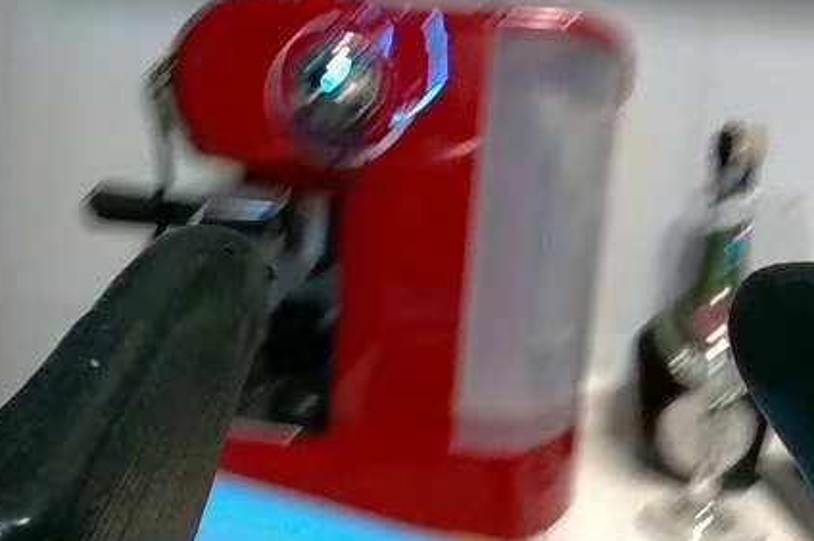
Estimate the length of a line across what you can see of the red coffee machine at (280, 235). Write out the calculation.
True size ≈ 30.8 cm
Edges: (95, 209), (591, 281)
Apparent size = √((591 − 95)² + (281 − 209)²) = 501 px
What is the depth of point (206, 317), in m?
0.078
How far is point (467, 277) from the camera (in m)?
0.390
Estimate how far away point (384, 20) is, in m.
0.388
